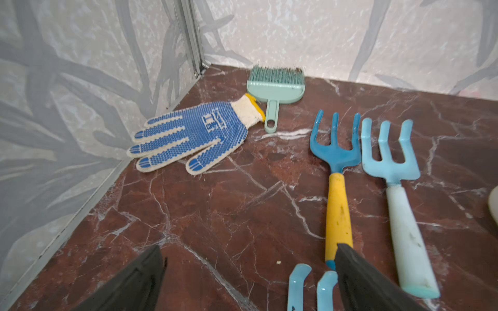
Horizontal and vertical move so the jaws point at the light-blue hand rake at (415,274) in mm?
right: 147 and down: 69
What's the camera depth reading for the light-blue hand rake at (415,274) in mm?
153
